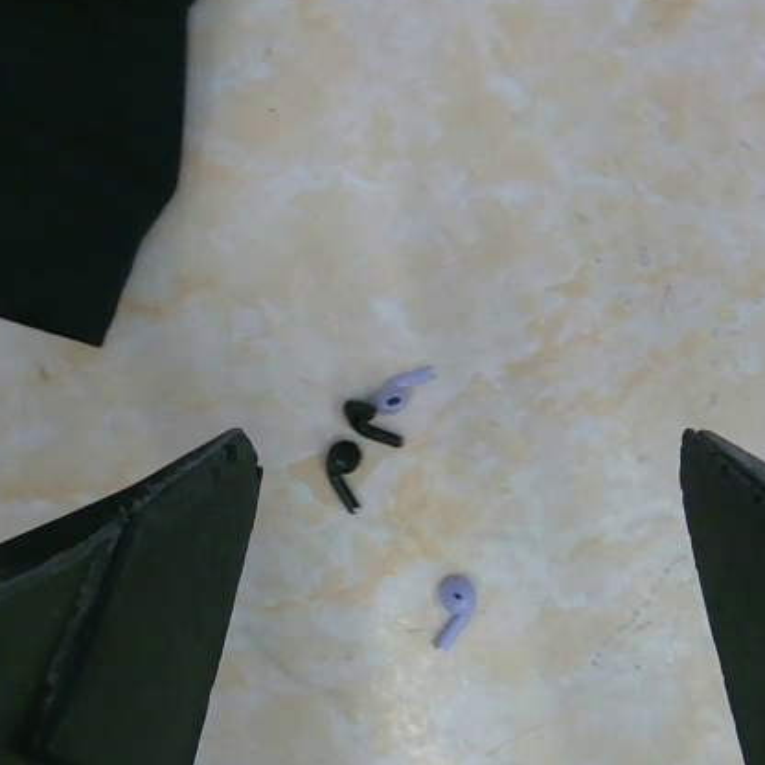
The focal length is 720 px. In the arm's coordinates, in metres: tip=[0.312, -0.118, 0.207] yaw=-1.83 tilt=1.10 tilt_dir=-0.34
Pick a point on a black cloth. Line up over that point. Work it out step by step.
Black cloth: pixel (28, 34)
Spot straight below the gripper: (408, 490)
Gap right in the picture ≈ -0.174 m
Gap up in the picture ≈ 0.194 m
Picture right, in the arm's axes = (cos(yaw), sin(yaw)) = (cos(-1.83), sin(-1.83)) = (-0.256, -0.967)
Picture up, in the arm's axes = (-sin(yaw), cos(yaw)) = (0.967, -0.256)
Move = gap right × picture right + gap up × picture up = -0.174 × (-0.256, -0.967) + 0.194 × (0.967, -0.256) = (0.232, 0.119) m
Goal = tip + move = (0.312, -0.118) + (0.232, 0.119) = (0.544, 0.001) m
Distance to move = √(0.232² + 0.119²) = 0.261 m
Lined up already (within 0.02 m)? 0.261 ≥ 0.02, so no
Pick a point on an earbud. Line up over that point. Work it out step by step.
Earbud: pixel (458, 594)
Spot straight below the gripper: (408, 490)
Gap right in the picture ≈ 0.024 m
Gap up in the picture ≈ -0.046 m
Picture right, in the arm's axes = (cos(yaw), sin(yaw)) = (cos(-1.83), sin(-1.83)) = (-0.256, -0.967)
Picture up, in the arm's axes = (-sin(yaw), cos(yaw)) = (0.967, -0.256)
Move = gap right × picture right + gap up × picture up = 0.024 × (-0.256, -0.967) + (-0.046) × (0.967, -0.256) = (-0.051, -0.011) m
Goal = tip + move = (0.312, -0.118) + (-0.051, -0.011) = (0.261, -0.129) m
Distance to move = √((-0.051)² + (-0.011)²) = 0.052 m
Lined up already (within 0.02 m)? 0.052 ≥ 0.02, so no
